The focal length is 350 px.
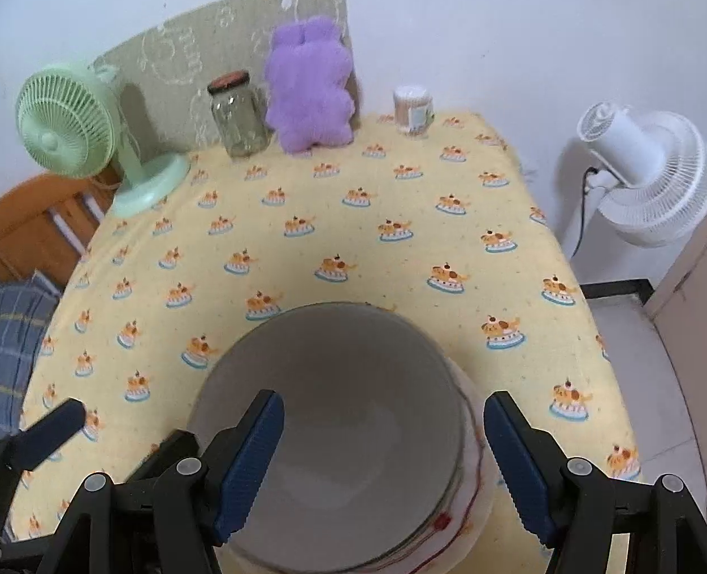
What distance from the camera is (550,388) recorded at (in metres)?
0.247

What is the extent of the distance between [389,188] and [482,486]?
360mm

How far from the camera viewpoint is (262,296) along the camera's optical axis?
35.2 cm

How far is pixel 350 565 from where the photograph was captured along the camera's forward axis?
97mm

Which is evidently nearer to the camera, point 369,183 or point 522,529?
point 522,529

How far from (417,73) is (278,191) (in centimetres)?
32.6

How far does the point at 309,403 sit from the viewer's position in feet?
0.486

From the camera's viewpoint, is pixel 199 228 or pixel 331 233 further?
pixel 199 228

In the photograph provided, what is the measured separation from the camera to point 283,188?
0.468 meters

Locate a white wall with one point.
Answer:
(497, 4)

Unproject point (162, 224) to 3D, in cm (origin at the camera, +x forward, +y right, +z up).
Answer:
(47.0, -29.3, 9.8)

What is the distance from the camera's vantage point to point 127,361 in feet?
1.074

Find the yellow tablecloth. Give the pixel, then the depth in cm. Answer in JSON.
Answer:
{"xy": [385, 213], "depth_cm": 40.4}

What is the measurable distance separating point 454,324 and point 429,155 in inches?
11.18

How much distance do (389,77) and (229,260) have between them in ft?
1.360

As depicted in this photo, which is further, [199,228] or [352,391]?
[199,228]

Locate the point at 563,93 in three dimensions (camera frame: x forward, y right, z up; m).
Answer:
(0.517, 0.401, 0.392)

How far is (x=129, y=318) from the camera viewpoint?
14.38 inches

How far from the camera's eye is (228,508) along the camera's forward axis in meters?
0.065
